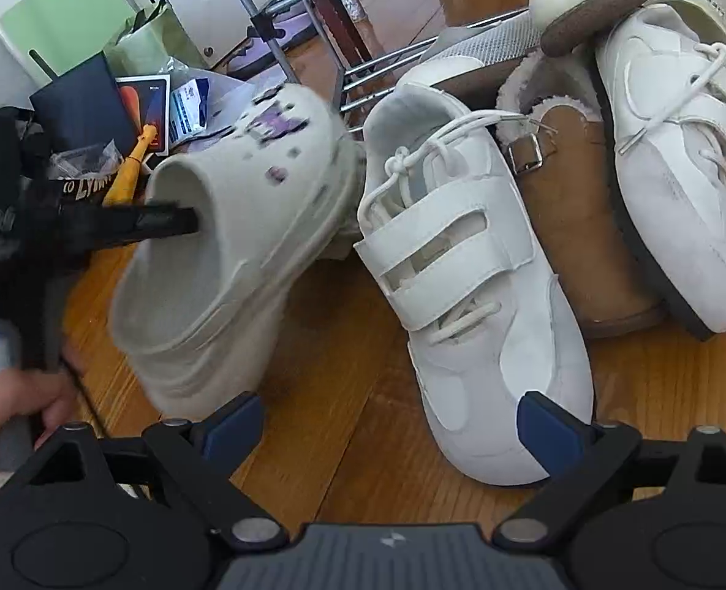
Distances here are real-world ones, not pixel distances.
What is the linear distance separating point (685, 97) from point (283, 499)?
35.6cm

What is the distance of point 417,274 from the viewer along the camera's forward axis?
23.4cm

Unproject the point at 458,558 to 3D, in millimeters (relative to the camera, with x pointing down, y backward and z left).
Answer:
(34, -50, -12)

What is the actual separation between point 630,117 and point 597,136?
0.124 feet

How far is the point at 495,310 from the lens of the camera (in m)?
0.214

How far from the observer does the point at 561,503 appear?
6.0 centimetres

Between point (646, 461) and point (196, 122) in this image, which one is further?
point (196, 122)

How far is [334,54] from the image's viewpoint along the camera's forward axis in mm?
635

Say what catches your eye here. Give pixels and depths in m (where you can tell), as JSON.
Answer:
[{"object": "floor", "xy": [695, 418]}, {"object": "white lace-up", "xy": [676, 161]}, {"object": "tan fur-lined shoe", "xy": [578, 210], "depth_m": 0.257}]

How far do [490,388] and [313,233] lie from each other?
138 mm

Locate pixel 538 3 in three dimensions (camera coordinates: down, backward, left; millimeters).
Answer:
(-223, -275, -131)

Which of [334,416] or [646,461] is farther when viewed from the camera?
[334,416]

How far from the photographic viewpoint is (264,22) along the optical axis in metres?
0.396

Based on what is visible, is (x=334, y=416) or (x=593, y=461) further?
(x=334, y=416)

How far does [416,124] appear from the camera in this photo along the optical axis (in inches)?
11.01

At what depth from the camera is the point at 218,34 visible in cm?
128.6

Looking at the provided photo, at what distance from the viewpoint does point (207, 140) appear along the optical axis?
31.88 inches

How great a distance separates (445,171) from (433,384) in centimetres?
11.4
